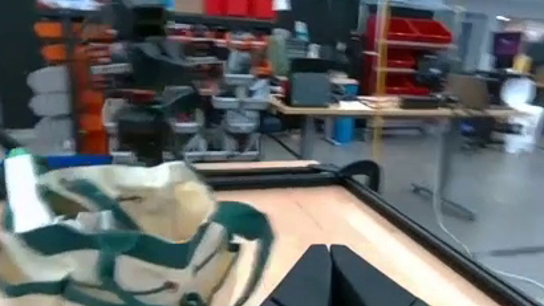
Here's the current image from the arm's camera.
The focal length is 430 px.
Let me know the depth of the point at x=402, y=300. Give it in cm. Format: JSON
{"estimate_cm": 7}
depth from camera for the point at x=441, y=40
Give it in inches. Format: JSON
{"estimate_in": 191}
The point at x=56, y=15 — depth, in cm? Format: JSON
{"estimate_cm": 249}
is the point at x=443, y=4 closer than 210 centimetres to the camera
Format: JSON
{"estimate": false}
